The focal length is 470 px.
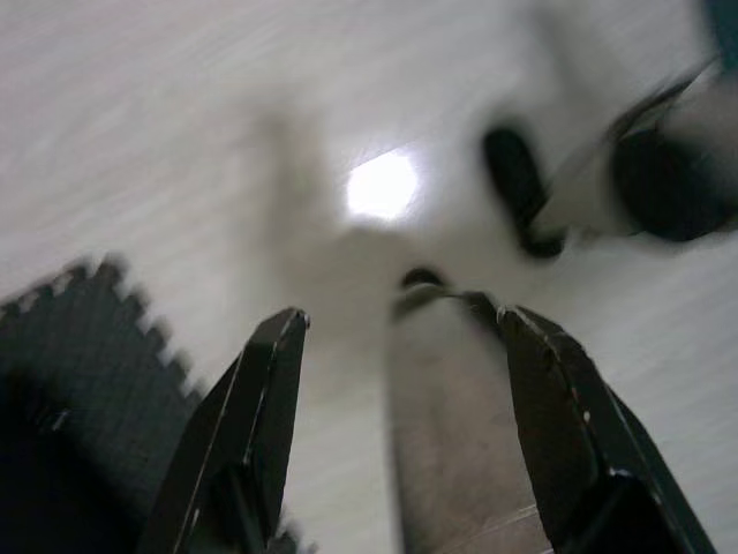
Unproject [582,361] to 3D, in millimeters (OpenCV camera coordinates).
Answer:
(36, 15, 80)

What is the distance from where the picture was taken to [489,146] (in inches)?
23.56

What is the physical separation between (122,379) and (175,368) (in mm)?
79

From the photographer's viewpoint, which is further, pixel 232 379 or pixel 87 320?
pixel 87 320

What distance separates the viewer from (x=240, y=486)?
6.6 centimetres

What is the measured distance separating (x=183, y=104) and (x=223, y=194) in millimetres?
132

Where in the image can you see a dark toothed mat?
(81, 368)

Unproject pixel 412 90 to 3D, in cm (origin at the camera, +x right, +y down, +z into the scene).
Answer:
(5.2, -24.1, 61.4)

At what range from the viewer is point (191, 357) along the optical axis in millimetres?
678

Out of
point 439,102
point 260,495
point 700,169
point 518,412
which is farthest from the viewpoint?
point 439,102

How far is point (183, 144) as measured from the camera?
25.38 inches

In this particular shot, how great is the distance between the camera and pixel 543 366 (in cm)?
8.7

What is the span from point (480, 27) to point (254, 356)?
63.6 centimetres

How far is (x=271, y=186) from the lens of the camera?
64.0 cm

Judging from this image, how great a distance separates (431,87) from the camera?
61.2cm

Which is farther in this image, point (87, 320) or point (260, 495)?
point (87, 320)

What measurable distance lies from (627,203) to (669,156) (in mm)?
43

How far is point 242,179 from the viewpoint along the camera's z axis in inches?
25.29
